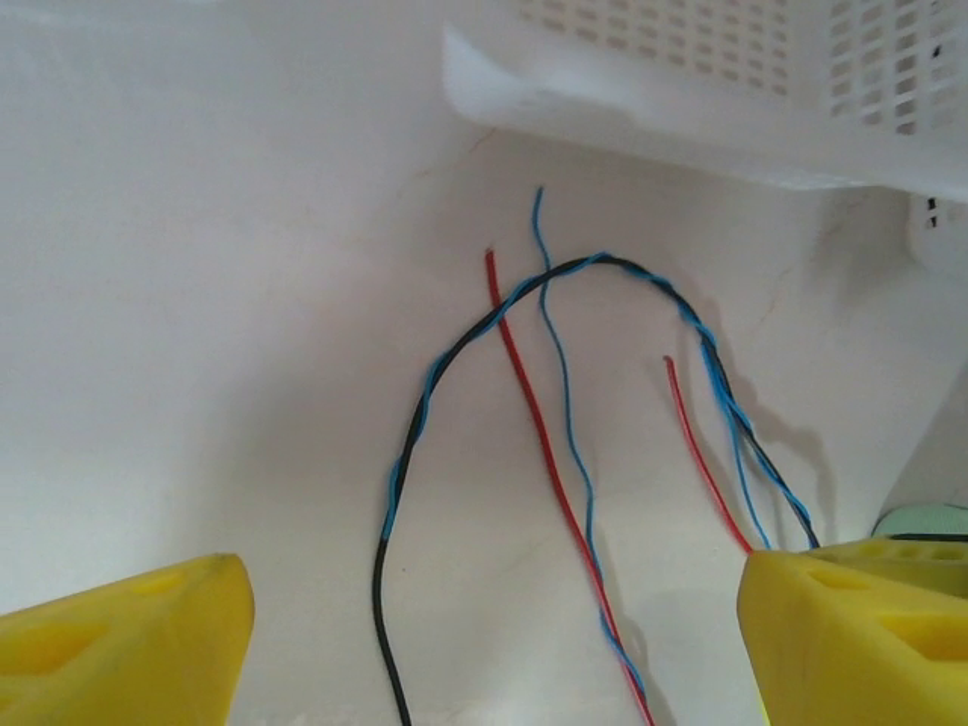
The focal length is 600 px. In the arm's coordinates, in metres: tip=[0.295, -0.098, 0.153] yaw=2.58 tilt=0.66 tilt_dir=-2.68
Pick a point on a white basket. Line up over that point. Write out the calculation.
White basket: pixel (802, 94)
Spot straight below the gripper: (358, 493)
Gap right in the image ≈ 0.217 m
Gap up in the image ≈ 0.188 m
Image right, in the arm's axes = (cos(yaw), sin(yaw)) = (cos(2.58), sin(2.58)) = (-0.846, 0.533)
Image up, in the arm's axes = (-sin(yaw), cos(yaw)) = (-0.533, -0.846)
Move = gap right × image right + gap up × image up = 0.217 × (-0.846, 0.533) + 0.188 × (-0.533, -0.846) = (-0.284, -0.043) m
New position = tip + move = (0.295, -0.098) + (-0.284, -0.043) = (0.011, -0.141) m
Length of the move = √((-0.284)² + (-0.043)²) = 0.287 m
Lined up to begin with (within 0.02 m)? 0.287 ≥ 0.02, so no
